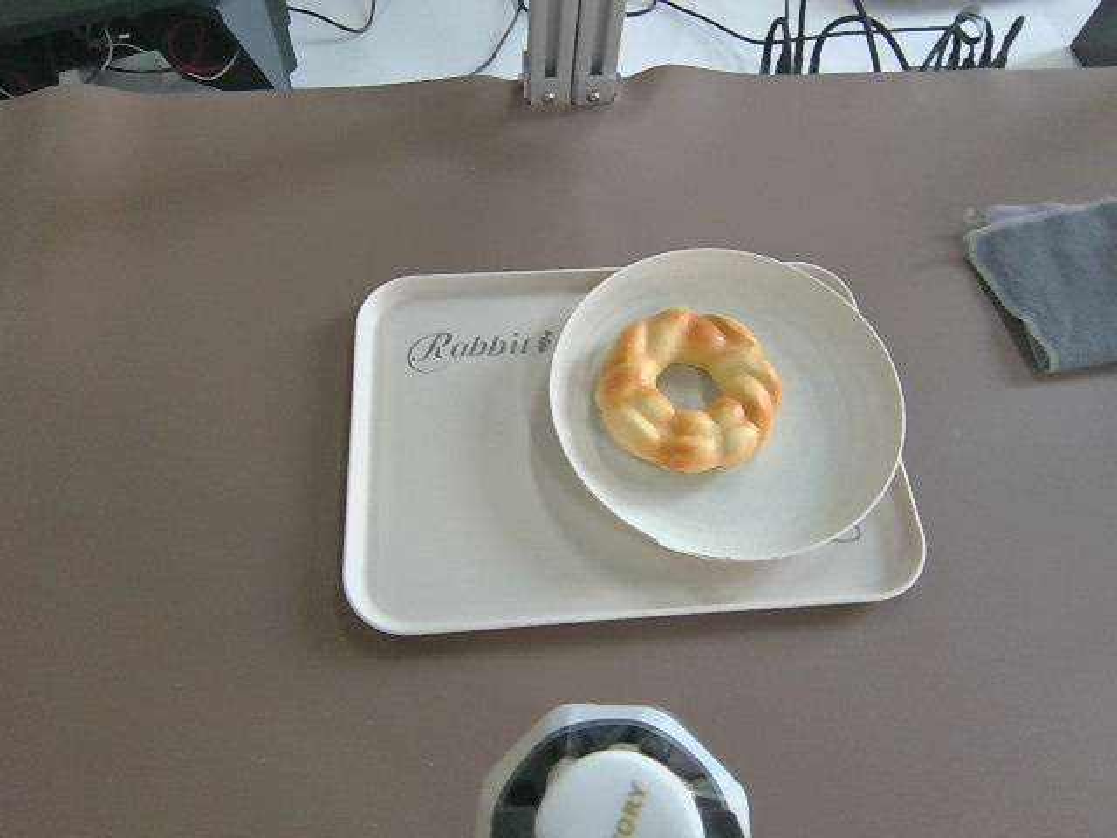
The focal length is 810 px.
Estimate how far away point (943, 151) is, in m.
0.589
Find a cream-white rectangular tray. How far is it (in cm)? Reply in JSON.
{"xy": [475, 531], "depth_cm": 43.8}
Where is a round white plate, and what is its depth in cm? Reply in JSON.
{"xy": [828, 461], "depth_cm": 46.1}
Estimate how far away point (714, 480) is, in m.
0.454
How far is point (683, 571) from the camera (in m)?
0.432
